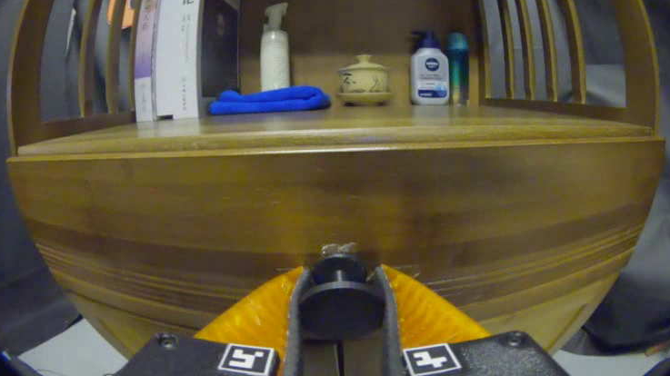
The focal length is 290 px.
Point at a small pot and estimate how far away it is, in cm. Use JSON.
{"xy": [365, 74], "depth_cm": 44.0}
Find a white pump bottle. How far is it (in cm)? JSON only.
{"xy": [276, 49], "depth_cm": 44.4}
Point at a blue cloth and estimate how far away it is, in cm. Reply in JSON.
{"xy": [300, 97], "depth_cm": 39.2}
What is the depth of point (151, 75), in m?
0.32
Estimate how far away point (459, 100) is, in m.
0.49
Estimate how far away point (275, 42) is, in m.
0.44
